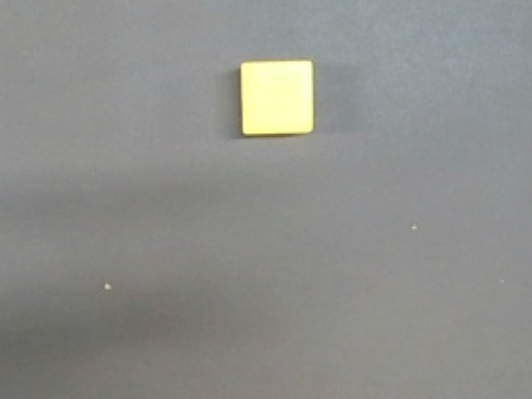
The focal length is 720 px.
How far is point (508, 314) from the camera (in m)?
0.56
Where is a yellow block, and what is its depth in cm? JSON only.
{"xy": [277, 88], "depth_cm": 49.6}
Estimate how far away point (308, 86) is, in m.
0.49
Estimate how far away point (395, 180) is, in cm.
55.1
